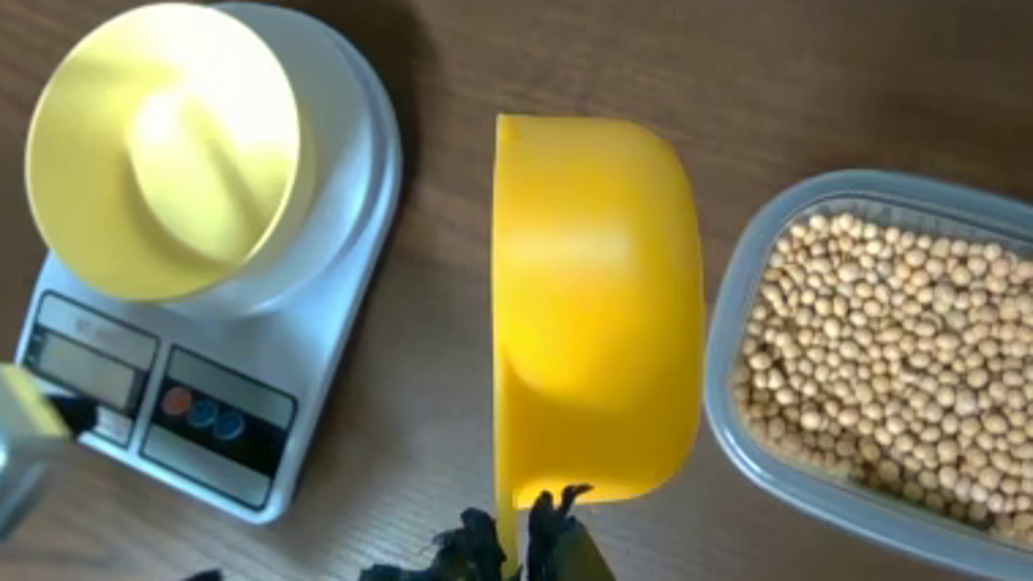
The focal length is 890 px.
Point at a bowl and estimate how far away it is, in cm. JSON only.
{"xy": [895, 200], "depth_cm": 30.7}
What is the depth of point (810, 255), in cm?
32.5
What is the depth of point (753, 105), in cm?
38.3
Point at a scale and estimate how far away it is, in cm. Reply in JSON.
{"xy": [205, 372], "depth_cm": 39.7}
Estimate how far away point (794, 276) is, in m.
0.324
